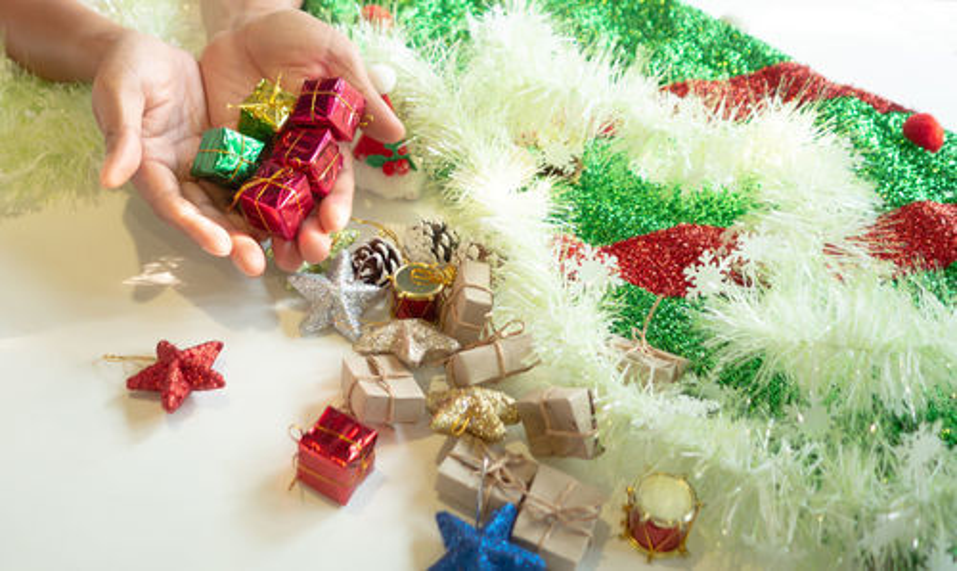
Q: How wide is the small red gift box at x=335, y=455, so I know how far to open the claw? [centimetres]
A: Approx. 4.3 centimeters
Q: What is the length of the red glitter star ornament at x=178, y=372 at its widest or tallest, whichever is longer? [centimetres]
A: Approx. 5.9 centimeters
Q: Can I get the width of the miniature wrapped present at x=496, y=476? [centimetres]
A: Approx. 5.5 centimeters
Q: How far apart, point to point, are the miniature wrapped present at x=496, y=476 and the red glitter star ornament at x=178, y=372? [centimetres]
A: Approx. 19.9 centimeters
